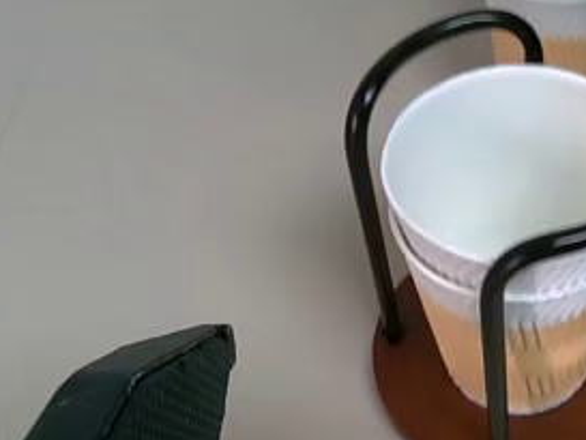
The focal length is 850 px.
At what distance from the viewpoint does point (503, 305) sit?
21.3 centimetres

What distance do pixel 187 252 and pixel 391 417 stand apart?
12.3 cm

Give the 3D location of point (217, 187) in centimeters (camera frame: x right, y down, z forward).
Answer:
(-3.2, -1.4, 39.1)

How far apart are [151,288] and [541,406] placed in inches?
6.72

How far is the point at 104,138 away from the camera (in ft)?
1.400

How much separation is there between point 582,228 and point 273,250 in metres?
0.185

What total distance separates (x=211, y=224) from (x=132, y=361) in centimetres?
29.4

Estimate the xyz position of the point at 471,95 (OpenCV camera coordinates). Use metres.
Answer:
(0.053, -0.037, 0.249)

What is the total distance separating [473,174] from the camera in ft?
0.870

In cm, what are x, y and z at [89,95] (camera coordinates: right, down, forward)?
(-10.0, -6.1, 44.9)

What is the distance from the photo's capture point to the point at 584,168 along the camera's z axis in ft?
0.823

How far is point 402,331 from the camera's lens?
308 millimetres

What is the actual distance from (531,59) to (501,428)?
12.0cm

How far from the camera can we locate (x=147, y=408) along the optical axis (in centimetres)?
7.9

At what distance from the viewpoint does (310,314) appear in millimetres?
339

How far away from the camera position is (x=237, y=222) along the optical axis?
0.376 meters

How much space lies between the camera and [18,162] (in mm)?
430

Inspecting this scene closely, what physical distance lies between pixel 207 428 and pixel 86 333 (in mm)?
272
